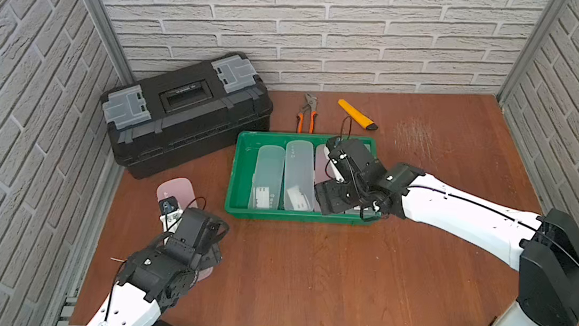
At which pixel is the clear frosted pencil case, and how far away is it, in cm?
(264, 193), 98.4 cm
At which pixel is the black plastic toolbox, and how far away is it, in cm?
(150, 122), 92.8 cm
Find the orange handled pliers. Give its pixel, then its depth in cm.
(312, 101), 120.5 cm
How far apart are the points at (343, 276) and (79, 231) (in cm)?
67.0
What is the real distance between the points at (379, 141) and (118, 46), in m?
0.801
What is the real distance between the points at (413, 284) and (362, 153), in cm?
39.7
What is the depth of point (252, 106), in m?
1.004
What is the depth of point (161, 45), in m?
1.138
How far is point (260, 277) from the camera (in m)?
0.875
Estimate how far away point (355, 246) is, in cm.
91.9
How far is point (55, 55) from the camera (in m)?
0.866
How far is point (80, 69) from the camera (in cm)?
97.2
